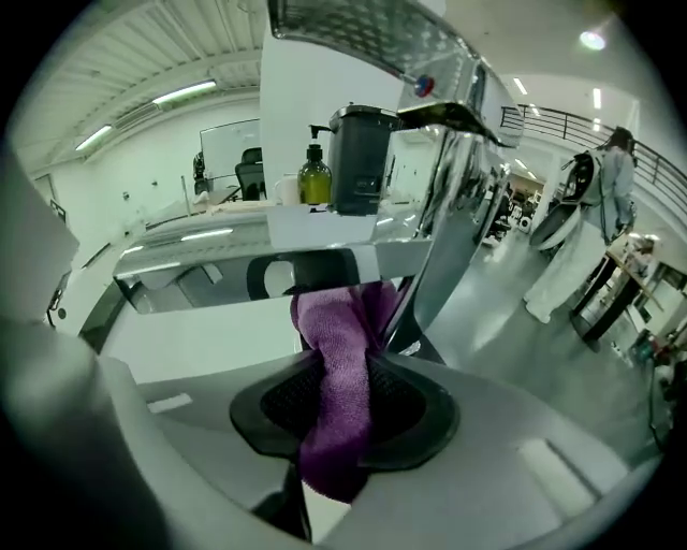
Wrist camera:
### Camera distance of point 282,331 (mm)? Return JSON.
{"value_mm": 161}

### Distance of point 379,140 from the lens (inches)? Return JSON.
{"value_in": 33.7}

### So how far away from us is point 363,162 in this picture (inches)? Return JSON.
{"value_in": 36.8}

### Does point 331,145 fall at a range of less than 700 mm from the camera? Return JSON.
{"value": false}

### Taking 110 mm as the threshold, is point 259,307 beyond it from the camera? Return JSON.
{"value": true}

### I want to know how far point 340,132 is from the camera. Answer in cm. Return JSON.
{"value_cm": 83.0}

